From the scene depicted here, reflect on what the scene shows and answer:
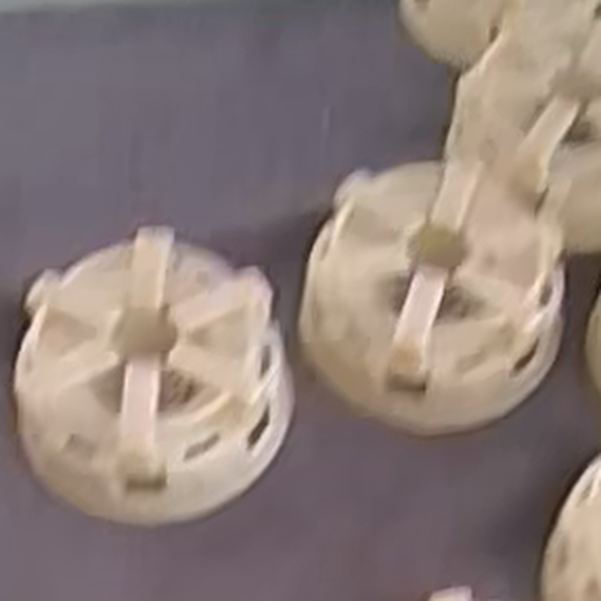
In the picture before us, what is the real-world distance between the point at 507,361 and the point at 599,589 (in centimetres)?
6.4

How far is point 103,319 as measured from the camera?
372 mm

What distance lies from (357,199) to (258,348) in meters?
0.053

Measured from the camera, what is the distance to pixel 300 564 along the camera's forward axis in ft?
1.168

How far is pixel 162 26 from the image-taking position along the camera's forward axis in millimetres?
467

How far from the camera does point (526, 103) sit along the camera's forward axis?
40.7 centimetres

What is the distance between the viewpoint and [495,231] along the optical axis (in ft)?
1.265

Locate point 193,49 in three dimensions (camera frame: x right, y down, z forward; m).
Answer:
(-0.032, -0.076, 0.459)

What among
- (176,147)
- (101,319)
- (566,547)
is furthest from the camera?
(176,147)

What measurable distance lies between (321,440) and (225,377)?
0.037 meters

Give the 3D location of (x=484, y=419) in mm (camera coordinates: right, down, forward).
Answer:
(47, 30, 383)

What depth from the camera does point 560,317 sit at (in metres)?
0.386

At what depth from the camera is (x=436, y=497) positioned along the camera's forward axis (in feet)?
1.197

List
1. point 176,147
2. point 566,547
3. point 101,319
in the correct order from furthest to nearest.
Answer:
point 176,147 > point 101,319 > point 566,547

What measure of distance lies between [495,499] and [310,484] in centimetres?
4.5

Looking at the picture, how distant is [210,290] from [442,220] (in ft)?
0.212

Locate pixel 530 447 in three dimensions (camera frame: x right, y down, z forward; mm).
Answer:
(57, 37, 376)

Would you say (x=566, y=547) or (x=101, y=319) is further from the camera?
(x=101, y=319)

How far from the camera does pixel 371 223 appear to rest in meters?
0.391

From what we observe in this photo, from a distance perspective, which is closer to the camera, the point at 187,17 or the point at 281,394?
the point at 281,394

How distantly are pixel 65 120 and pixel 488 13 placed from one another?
12.9 centimetres

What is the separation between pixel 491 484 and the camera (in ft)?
1.203
